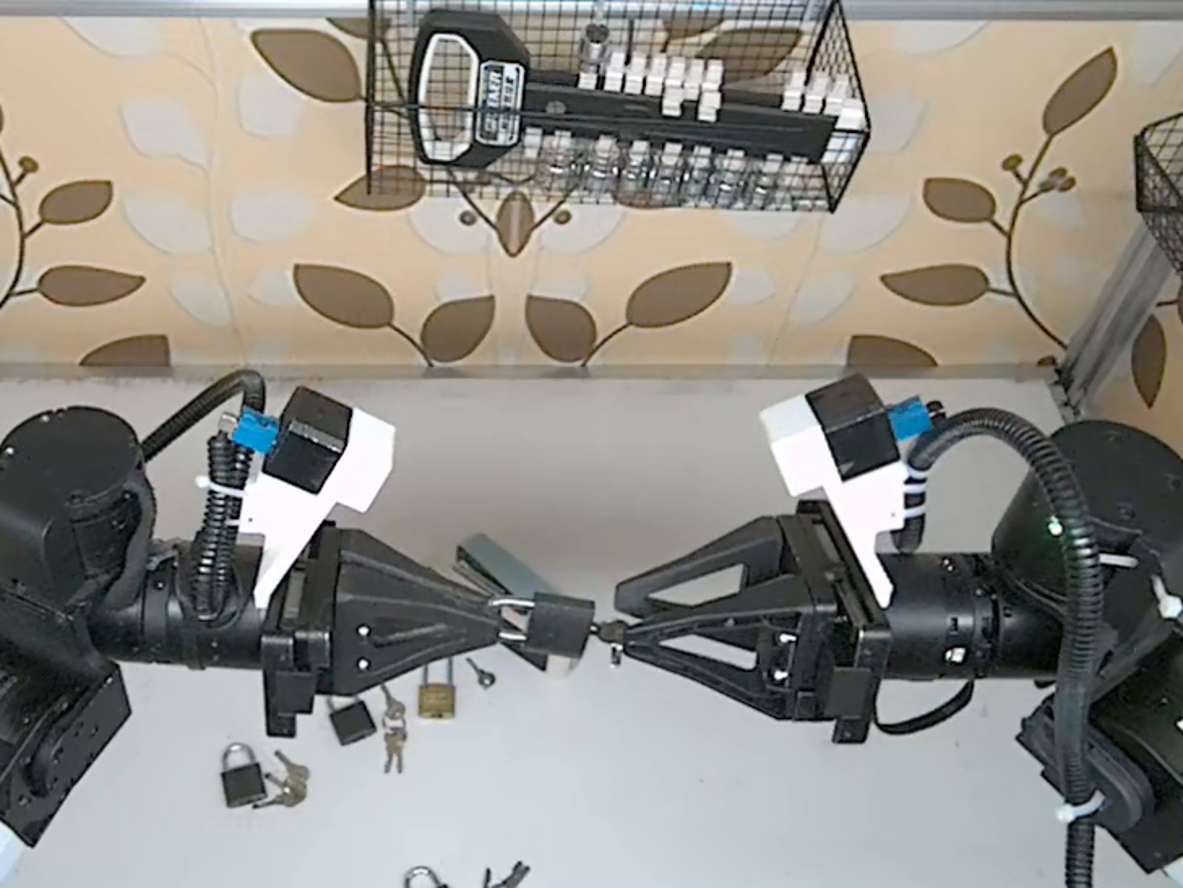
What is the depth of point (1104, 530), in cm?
44.3
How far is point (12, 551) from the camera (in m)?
0.468
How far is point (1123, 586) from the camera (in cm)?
45.4
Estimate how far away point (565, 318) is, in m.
1.224
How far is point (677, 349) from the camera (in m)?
1.244
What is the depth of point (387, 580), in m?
0.532
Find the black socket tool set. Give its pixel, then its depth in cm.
(474, 91), 85.8 cm
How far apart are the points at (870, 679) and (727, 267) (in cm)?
75.2
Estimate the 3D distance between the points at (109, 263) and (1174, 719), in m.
0.988
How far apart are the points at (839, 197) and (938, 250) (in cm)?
29.3
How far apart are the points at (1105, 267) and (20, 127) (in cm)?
103.0
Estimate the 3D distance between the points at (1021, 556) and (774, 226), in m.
0.716
